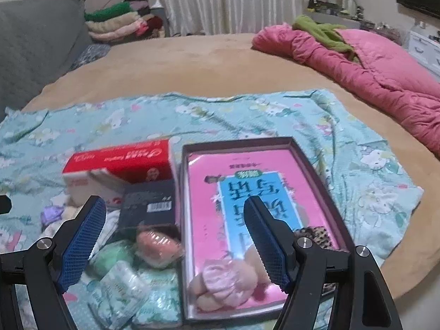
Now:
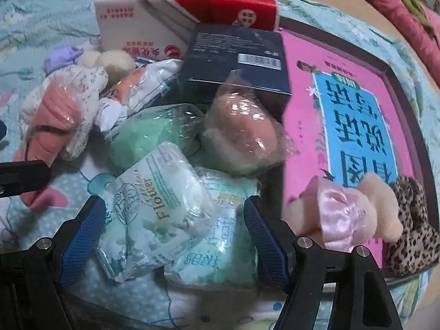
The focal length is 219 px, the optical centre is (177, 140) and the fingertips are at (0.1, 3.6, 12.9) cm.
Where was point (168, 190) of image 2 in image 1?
[122, 282]
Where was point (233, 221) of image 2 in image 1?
[160, 291]
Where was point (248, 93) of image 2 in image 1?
[152, 229]
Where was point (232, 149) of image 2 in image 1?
[150, 259]
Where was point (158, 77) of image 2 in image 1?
[111, 222]
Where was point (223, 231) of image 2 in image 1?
[155, 296]
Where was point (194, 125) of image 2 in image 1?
[131, 250]
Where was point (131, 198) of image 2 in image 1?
[108, 288]
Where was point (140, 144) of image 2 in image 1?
[108, 262]
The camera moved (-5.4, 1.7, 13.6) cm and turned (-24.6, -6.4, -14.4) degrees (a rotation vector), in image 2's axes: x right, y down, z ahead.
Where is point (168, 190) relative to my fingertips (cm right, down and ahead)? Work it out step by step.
In image 1: (122, 282)
Lens distortion: too large to triangulate
Depth ≈ 10.6 cm
Right of the camera = (x - centre x) × depth / focal length = (168 - 177) × 10.6 / 219 = -0.4 cm
Down from the camera = (y - centre y) × depth / focal length = (190 - 140) × 10.6 / 219 = 2.4 cm
From the fingertips = (right, down, depth) - fingertips = (-0.4, 2.4, 10.6) - (0.1, 3.6, 12.9) = (-0.5, -1.2, -2.3) cm
Would closing now pinch that exact spot? maybe
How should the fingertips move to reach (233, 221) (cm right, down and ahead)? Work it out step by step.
In image 1: (160, 291)
Lens distortion: too large to triangulate
Depth ≈ 11.3 cm
Right of the camera ≈ 3.1 cm
Down from the camera ≈ 4.5 cm
From the fingertips = (right, down, depth) - fingertips = (3.1, 4.5, 11.3) - (0.1, 3.6, 12.9) = (3.0, 0.9, -1.6) cm
Would closing now pinch that exact spot? maybe
